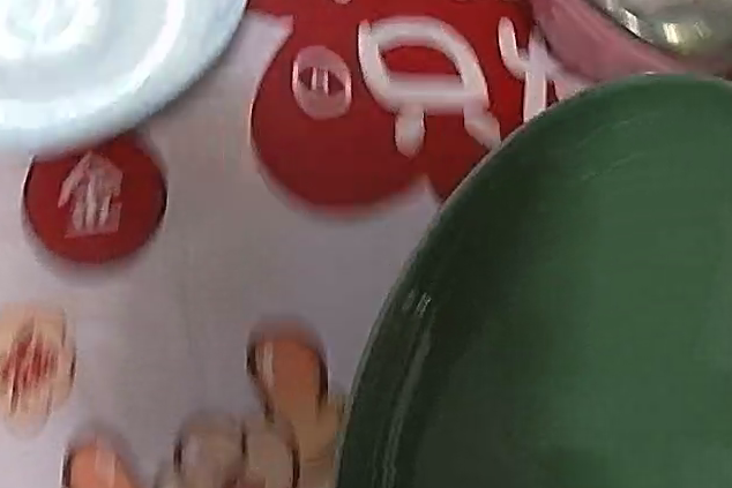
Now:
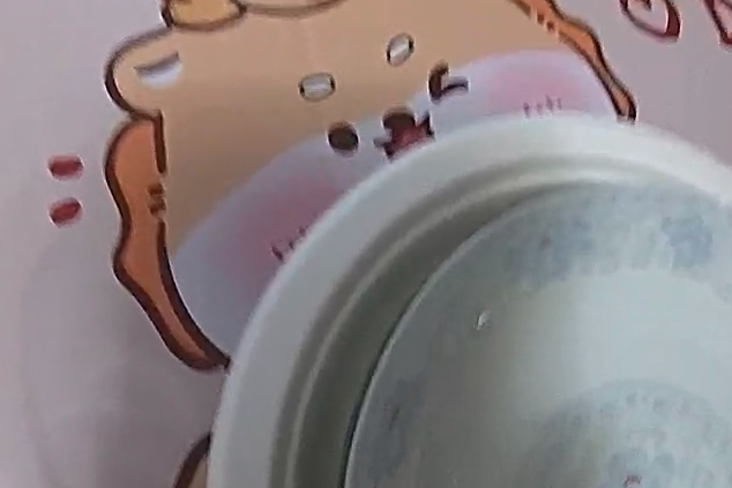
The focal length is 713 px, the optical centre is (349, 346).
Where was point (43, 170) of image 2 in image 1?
out of view
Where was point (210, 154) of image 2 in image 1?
out of view
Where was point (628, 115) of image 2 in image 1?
out of view
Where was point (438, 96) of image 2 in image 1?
out of view
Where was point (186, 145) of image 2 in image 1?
out of view
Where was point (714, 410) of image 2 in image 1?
out of view
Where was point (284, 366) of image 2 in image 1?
out of view
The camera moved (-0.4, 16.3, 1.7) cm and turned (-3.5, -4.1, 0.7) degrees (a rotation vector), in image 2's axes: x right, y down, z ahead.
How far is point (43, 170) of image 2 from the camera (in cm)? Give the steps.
Match in image 1: out of view, so can't triangulate
Estimated depth ≈ 18.9 cm
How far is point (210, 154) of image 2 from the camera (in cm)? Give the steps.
Match in image 1: out of view, so can't triangulate
Estimated depth ≈ 19.8 cm
